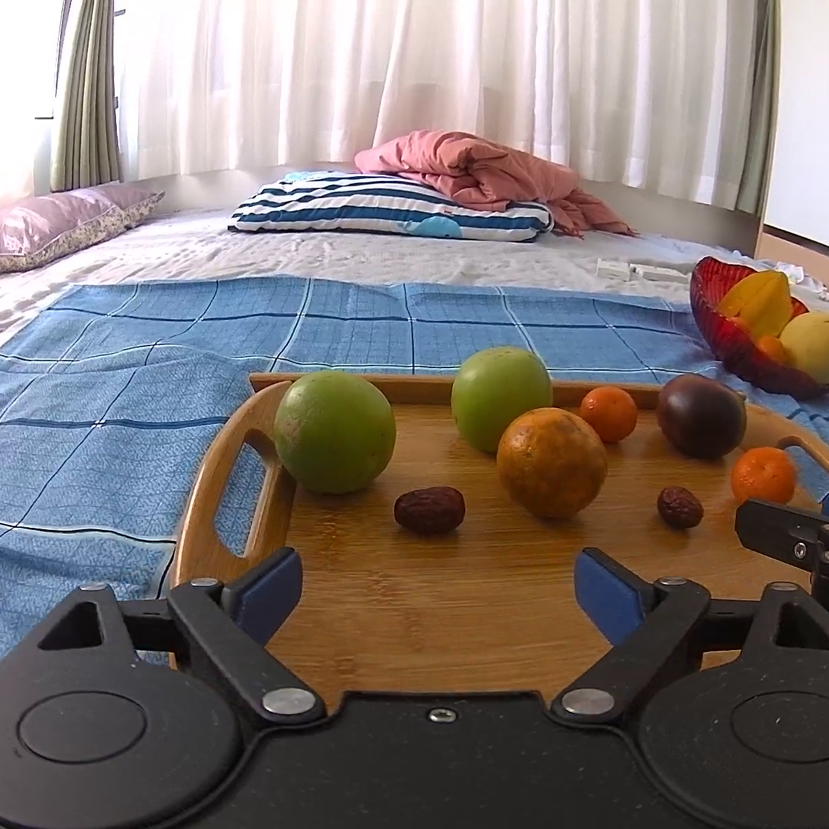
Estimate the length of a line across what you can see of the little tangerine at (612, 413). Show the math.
Actual size ≈ 3.7 cm
Edge pixels: (591, 390), (630, 433)
Apparent size = √((630 - 591)² + (433 - 390)²) = 58 px
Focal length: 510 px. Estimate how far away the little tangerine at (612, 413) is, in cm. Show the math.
Depth = focal length × actual size / apparent size = 510 × 3.7 / 58 = 32.5 cm
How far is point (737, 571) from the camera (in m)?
0.220
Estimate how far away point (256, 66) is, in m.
1.224
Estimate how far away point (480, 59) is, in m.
1.298
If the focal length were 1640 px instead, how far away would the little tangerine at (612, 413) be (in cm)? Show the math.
Depth = focal length × actual size / apparent size = 1640 × 3.7 / 58 = 104.6 cm
